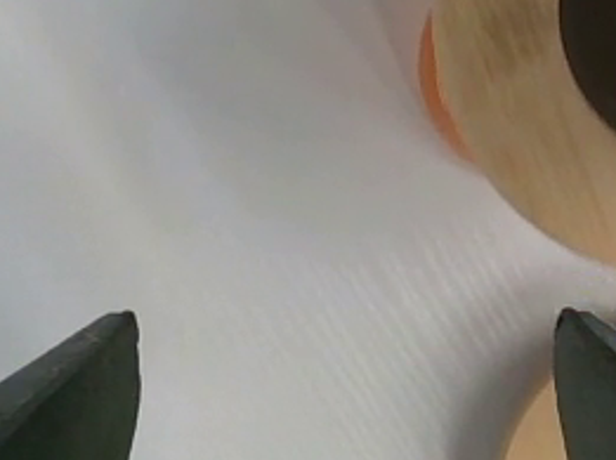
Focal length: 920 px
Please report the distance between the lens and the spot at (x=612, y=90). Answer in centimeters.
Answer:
around 19.3 cm
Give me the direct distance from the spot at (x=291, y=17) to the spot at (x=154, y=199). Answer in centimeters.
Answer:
around 8.1 cm
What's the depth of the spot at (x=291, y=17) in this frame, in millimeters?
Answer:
around 328 mm
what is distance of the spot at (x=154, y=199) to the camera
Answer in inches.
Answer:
around 13.0 in
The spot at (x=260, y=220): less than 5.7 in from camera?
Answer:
no
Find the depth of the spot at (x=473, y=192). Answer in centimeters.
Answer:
around 33.7 cm
